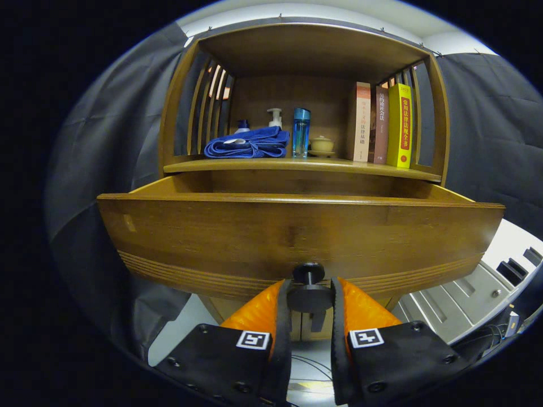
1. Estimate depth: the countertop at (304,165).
~10.8 inches
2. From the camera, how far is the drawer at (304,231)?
~5.4 inches
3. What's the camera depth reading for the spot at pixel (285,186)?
~16.8 inches
